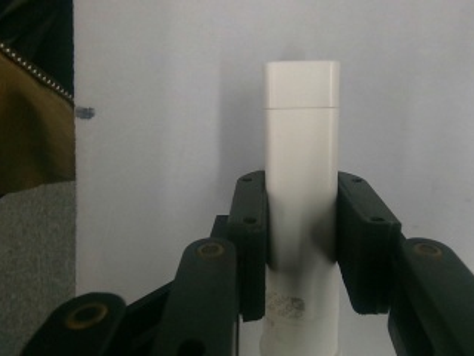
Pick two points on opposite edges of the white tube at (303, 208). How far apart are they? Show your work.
Real span ≈ 1.5 cm
Edges: (270, 208), (334, 208)
Span in the image = 334 − 270 = 64 px
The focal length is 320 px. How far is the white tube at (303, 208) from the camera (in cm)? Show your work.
Distance from the camera = focal length × real span ÷ span in the image = 320 × 1.5 ÷ 64 = 7.5 cm
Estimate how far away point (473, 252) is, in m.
0.13
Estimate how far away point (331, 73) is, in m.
0.07
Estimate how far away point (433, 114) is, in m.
0.11
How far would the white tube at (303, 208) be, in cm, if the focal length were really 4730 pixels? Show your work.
Distance from the camera = focal length × real span ÷ span in the image = 4730 × 1.5 ÷ 64 = 110.9 cm
